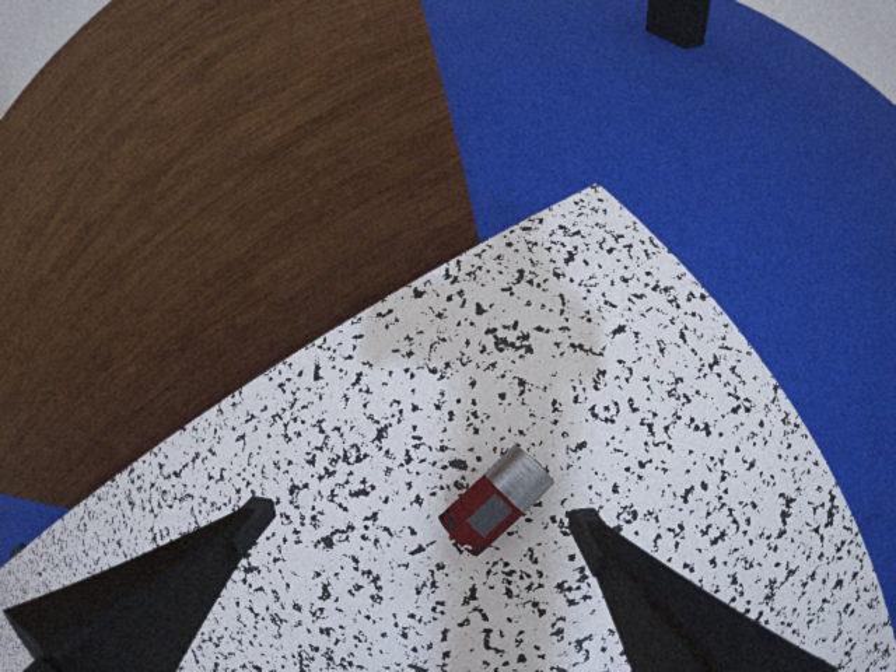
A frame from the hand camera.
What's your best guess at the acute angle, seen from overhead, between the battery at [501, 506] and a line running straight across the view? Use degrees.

43

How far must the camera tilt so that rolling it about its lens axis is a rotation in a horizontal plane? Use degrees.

27

